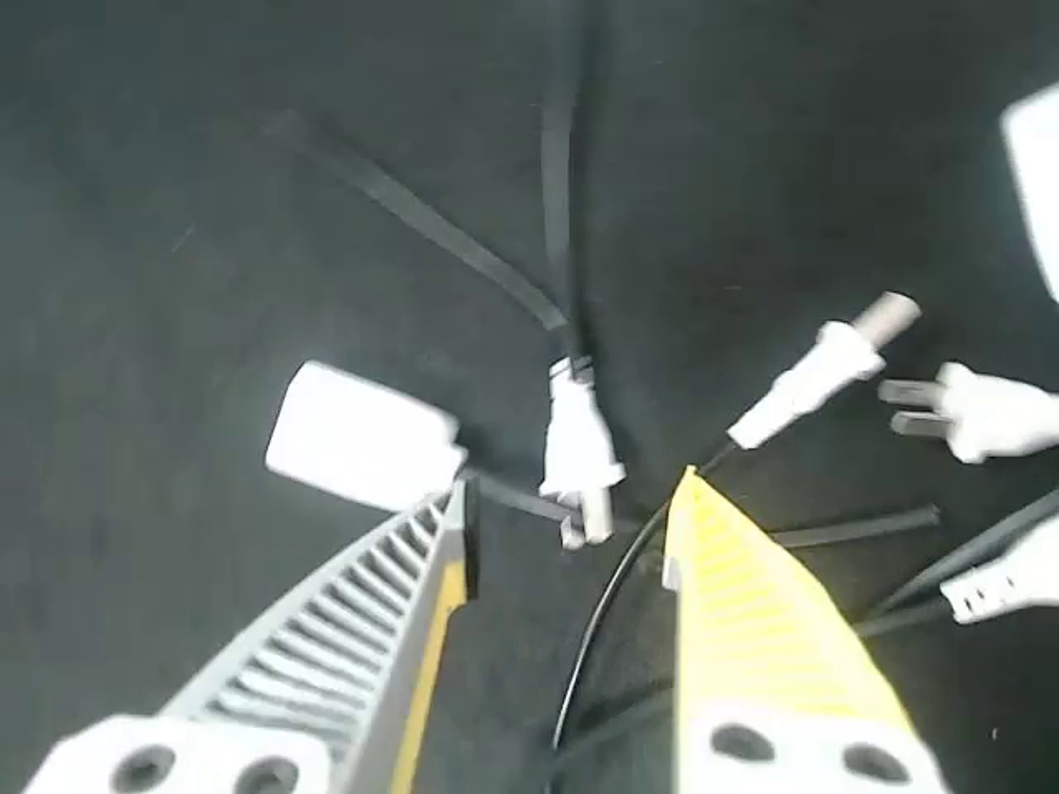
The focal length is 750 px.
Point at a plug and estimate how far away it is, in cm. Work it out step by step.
Pixel: (990, 417)
Endpoints: (956, 456), (980, 377)
Size in pixels = sqrt((980 - 956)^2 + (456 - 377)^2) = 83 px
Real size ≈ 2.1 cm
Distance from the camera = focal length * real size / size in pixels = 750 * 2.1 / 83 = 19.0 cm
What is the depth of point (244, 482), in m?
0.248
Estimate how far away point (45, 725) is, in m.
0.257
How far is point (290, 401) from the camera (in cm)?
22.3
